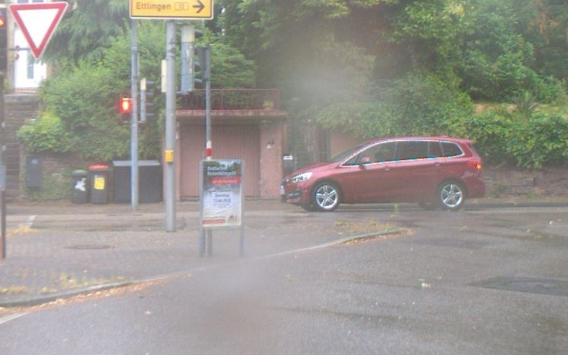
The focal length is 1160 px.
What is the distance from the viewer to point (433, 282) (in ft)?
42.0

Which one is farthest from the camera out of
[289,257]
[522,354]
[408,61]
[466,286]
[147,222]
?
[408,61]

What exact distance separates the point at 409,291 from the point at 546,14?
29.1 m

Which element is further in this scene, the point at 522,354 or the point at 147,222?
the point at 147,222

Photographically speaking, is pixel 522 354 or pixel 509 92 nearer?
pixel 522 354

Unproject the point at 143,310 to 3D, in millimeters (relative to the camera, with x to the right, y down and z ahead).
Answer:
(-1280, 1166, 10597)

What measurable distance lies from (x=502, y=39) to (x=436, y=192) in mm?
13717

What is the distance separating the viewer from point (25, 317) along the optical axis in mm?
11219

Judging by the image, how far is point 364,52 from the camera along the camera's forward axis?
35055 mm

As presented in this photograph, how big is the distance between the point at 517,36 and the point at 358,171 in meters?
15.1

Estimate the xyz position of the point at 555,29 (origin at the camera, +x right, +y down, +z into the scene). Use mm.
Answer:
(8722, -4581, 39074)

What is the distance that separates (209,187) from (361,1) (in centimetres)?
2019

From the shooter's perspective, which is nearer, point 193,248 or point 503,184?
point 193,248

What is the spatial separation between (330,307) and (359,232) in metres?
7.44

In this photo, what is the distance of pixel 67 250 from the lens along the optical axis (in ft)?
37.3

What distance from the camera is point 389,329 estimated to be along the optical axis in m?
9.85

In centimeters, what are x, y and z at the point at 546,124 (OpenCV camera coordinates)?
(747, -147, 3462)

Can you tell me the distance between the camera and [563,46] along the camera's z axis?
39.7 metres

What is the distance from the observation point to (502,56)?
38.3 m

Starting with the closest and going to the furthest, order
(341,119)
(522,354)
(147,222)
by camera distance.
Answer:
(522,354), (147,222), (341,119)

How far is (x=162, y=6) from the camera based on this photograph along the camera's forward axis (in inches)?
767

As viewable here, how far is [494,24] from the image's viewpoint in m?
38.7

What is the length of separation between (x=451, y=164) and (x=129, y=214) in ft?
51.5
